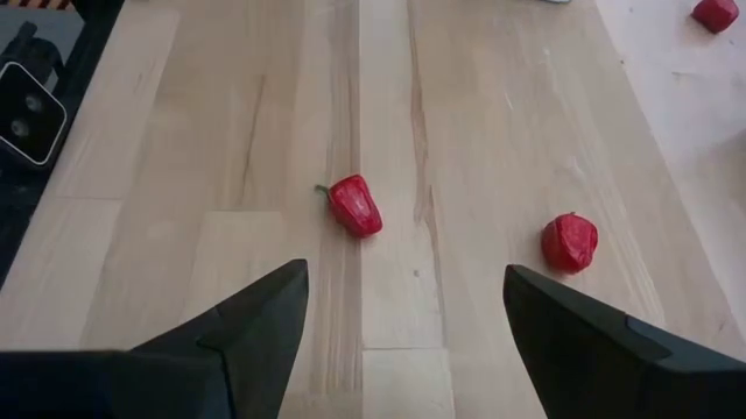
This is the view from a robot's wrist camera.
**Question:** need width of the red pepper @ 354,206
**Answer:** About 2.4 cm

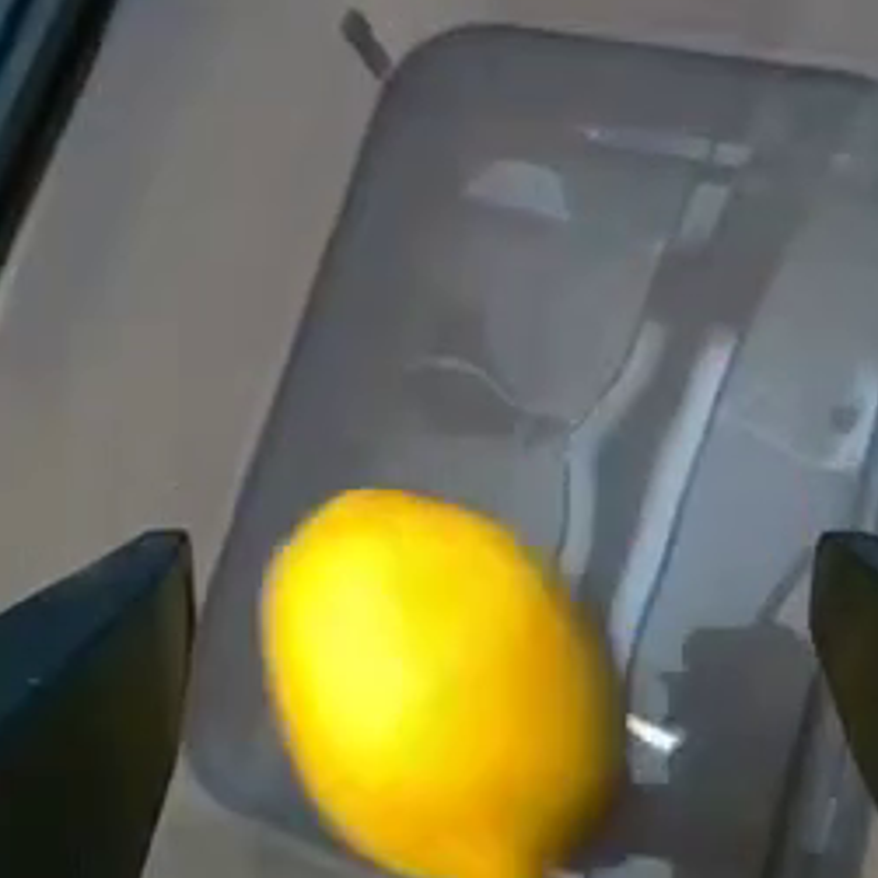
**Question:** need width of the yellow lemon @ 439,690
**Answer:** About 5.9 cm

